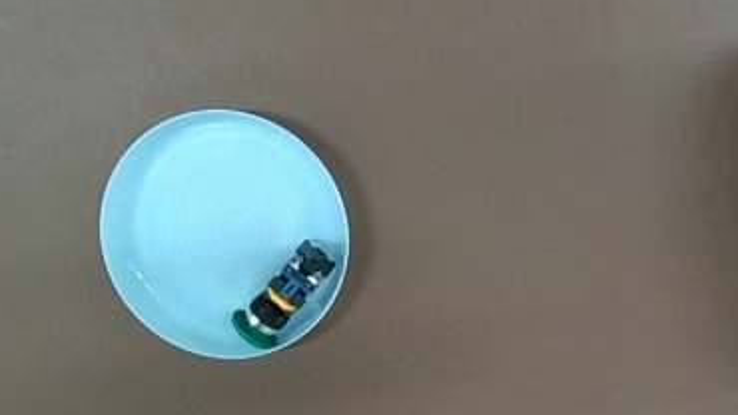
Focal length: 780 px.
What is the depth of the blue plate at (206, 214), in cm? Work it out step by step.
True span ≈ 18.8 cm
Opposite edges: (133, 143), (316, 327)
Span in the image = √((316 - 133)² + (327 - 143)²) = 260 px
Depth = focal length × true span / span in the image = 780 × 18.8 / 260 = 56.4 cm
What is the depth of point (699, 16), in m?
0.536
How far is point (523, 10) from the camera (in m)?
0.542
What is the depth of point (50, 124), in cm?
57.4
